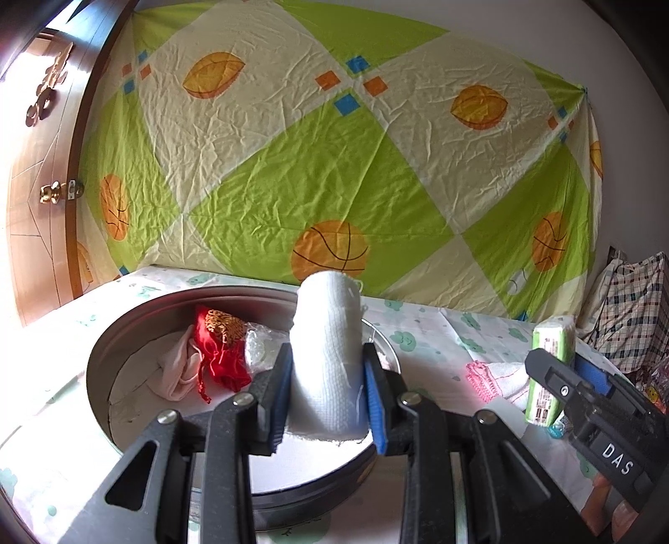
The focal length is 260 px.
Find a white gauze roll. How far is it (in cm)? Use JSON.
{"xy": [328, 403], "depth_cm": 8.9}
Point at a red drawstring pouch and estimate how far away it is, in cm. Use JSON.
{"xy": [219, 335], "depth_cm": 24.0}
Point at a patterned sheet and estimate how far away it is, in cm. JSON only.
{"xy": [284, 140], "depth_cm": 40.7}
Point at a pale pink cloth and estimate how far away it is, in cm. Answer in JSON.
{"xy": [172, 380], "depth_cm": 18.8}
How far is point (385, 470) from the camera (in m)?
0.160
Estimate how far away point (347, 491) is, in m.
0.125
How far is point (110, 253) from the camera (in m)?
0.519
